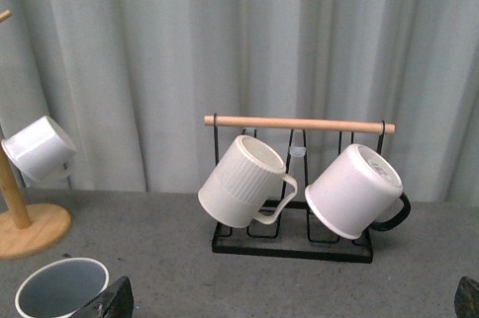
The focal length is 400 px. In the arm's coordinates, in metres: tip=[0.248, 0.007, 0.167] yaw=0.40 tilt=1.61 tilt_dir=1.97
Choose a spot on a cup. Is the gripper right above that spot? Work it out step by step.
Cup: at (249, 172)
Going straight down, the gripper lands: below the picture
Gap right in the picture ≈ -0.018 m
Gap up in the picture ≈ 0.352 m
Picture right, in the arm's axes = (cos(yaw), sin(yaw)) = (cos(0.40), sin(0.40)) = (0.921, 0.389)
Picture up, in the arm's axes = (-sin(yaw), cos(yaw)) = (-0.389, 0.921)
Move = gap right × picture right + gap up × picture up = -0.018 × (0.921, 0.389) + 0.352 × (-0.389, 0.921) = (-0.154, 0.317) m
New position = tip + move = (0.248, 0.007) + (-0.154, 0.317) = (0.094, 0.324) m
Length of the move = √((-0.154)² + 0.317²) = 0.352 m
Lined up (within 0.02 m)? 0.352 ≥ 0.02, so no
